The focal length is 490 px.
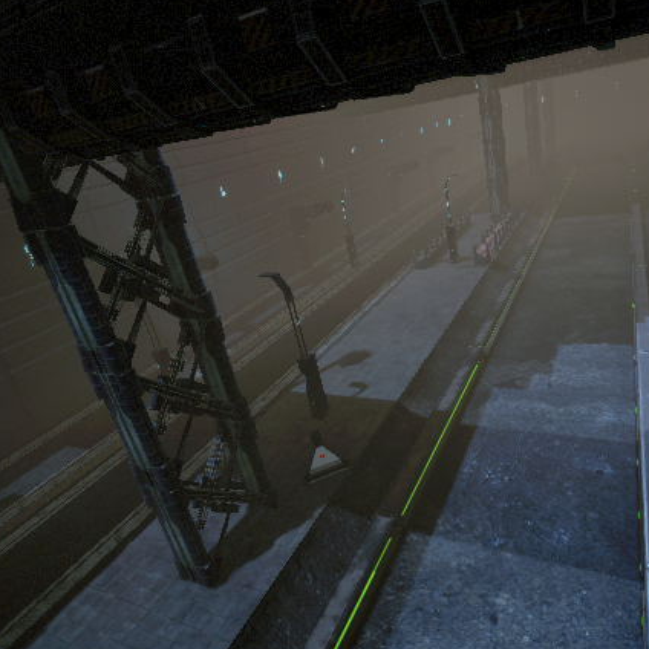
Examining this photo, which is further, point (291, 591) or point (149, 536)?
point (149, 536)

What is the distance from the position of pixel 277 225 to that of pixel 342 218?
9460 mm

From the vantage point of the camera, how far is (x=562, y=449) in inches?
597

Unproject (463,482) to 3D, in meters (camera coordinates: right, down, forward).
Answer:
(4.37, 4.90, 15.01)

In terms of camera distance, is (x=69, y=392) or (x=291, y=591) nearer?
(x=291, y=591)

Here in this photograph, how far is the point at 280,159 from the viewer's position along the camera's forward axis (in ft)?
118

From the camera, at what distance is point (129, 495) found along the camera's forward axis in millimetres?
17010

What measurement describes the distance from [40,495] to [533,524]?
53.7 ft

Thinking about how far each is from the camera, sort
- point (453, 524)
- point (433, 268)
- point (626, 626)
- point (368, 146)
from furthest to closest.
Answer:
point (368, 146) > point (433, 268) > point (453, 524) > point (626, 626)

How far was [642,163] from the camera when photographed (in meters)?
52.7

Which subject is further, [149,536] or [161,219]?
[149,536]

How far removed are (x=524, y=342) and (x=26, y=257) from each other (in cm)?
2201

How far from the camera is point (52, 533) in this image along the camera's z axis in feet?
53.2

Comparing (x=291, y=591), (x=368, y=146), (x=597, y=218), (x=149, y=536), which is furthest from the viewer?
(x=368, y=146)

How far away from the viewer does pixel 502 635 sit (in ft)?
34.7

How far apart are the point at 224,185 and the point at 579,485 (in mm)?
25958

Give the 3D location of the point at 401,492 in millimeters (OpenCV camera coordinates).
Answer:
(2328, 4879, 14325)

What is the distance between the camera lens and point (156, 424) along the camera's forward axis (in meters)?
12.1

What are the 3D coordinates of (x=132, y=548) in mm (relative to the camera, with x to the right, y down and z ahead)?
(-5282, 6256, 14647)

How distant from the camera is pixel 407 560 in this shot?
13.0 m

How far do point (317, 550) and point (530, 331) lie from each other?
49.2ft

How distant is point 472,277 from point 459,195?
2845cm

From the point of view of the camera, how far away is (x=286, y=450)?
671 inches
